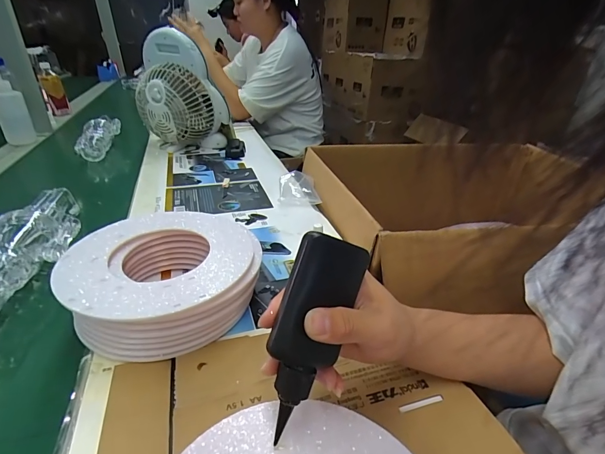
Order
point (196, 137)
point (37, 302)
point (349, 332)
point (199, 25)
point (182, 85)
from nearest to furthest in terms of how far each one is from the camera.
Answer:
point (349, 332) → point (37, 302) → point (182, 85) → point (196, 137) → point (199, 25)

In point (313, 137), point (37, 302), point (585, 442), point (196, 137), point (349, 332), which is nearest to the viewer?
point (349, 332)

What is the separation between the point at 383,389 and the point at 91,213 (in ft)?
2.904

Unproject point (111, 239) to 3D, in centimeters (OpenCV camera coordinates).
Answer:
(-21.9, 1.4, 38.4)

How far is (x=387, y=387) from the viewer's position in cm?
31.3

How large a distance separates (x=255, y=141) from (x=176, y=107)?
275mm

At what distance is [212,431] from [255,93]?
116.2 cm

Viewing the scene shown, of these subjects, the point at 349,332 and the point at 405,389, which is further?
the point at 405,389

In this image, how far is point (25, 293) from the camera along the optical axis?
1.420 ft

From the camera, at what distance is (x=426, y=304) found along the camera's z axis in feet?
1.578

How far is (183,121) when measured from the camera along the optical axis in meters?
0.863

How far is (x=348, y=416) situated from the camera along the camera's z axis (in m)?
0.259

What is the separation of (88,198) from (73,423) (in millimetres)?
782

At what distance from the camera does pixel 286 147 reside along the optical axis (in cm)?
142.2

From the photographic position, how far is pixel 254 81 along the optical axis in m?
1.198

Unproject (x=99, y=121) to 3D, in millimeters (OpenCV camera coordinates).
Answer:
(-564, -292, 932)

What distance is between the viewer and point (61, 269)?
1.087ft

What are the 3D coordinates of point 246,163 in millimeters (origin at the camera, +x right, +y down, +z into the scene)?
(-145, -165, 866)

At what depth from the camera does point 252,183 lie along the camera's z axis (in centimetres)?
75.6

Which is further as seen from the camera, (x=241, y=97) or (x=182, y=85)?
(x=241, y=97)

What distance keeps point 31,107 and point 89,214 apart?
386mm

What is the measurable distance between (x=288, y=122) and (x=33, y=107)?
828mm

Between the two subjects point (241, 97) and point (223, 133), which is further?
point (241, 97)
